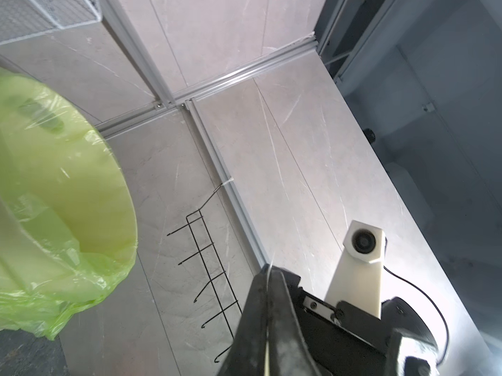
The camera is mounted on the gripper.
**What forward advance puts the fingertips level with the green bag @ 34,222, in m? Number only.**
0.097

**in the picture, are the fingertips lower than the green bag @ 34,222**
yes

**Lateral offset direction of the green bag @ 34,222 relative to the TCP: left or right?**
left

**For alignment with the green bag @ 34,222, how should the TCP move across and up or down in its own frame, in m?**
left by 0.203, down by 0.054

